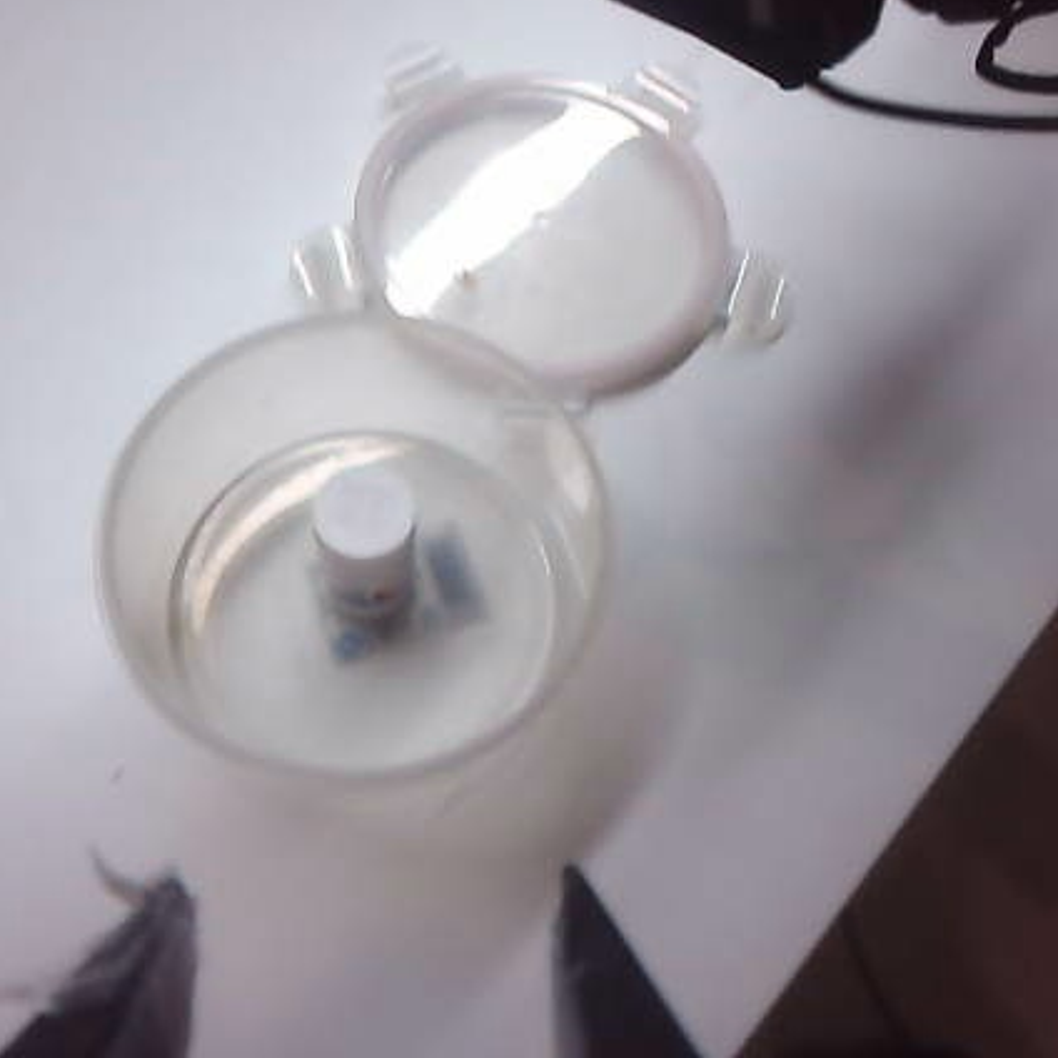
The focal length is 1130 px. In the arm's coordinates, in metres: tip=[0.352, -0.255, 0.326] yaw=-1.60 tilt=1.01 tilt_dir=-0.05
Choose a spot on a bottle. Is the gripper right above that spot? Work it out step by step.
Bottle: pixel (368, 547)
Spot straight below the gripper: (401, 1042)
Offset right in the picture ~ -0.018 m
Offset up in the picture ~ 0.131 m
Picture right, in the arm's axes = (cos(yaw), sin(yaw)) = (cos(-1.60), sin(-1.60)) = (-0.029, -1.000)
Picture up, in the arm's axes = (-sin(yaw), cos(yaw)) = (1.000, -0.029)
Move = offset right * picture right + offset up * picture up = -0.018 * (-0.029, -1.000) + 0.131 * (1.000, -0.029) = (0.132, 0.014) m
New position = tip + move = (0.352, -0.255) + (0.132, 0.014) = (0.484, -0.241) m
Length of the move = sqrt(0.132**2 + 0.014**2) = 0.133 m
Lined up (within 0.02 m)? 0.133 >= 0.02, so no
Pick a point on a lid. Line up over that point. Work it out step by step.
Lid: pixel (537, 238)
Spot straight below the gripper: (401, 1042)
Offset right in the picture ~ 0.039 m
Offset up in the picture ~ 0.302 m
Picture right, in the arm's axes = (cos(yaw), sin(yaw)) = (cos(-1.60), sin(-1.60)) = (-0.029, -1.000)
Picture up, in the arm's axes = (-sin(yaw), cos(yaw)) = (1.000, -0.029)
Move = offset right * picture right + offset up * picture up = 0.039 * (-0.029, -1.000) + 0.302 * (1.000, -0.029) = (0.301, -0.048) m
New position = tip + move = (0.352, -0.255) + (0.301, -0.048) = (0.653, -0.303) m
Length of the move = sqrt(0.301**2 + (-0.048)**2) = 0.305 m
Lined up before moving (within 0.02 m)? 0.305 >= 0.02, so no
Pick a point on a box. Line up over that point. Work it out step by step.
Box: pixel (165, 612)
Spot straight below the gripper: (401, 1042)
Offset right in the picture ~ -0.091 m
Offset up in the picture ~ 0.132 m
Picture right, in the arm's axes = (cos(yaw), sin(yaw)) = (cos(-1.60), sin(-1.60)) = (-0.029, -1.000)
Picture up, in the arm's axes = (-sin(yaw), cos(yaw)) = (1.000, -0.029)
Move = offset right * picture right + offset up * picture up = -0.091 * (-0.029, -1.000) + 0.132 * (1.000, -0.029) = (0.135, 0.087) m
New position = tip + move = (0.352, -0.255) + (0.135, 0.087) = (0.487, -0.168) m
Length of the move = sqrt(0.135**2 + 0.087**2) = 0.161 m
Lined up before moving (within 0.02 m)? 0.161 >= 0.02, so no
